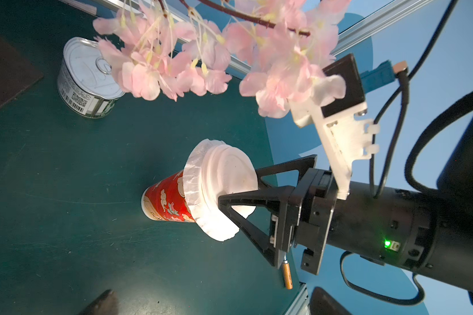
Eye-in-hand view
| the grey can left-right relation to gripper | left |
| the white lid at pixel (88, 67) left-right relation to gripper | left |
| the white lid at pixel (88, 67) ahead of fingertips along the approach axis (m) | 0.214 |
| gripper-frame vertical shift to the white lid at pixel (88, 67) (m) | 0.099 up |
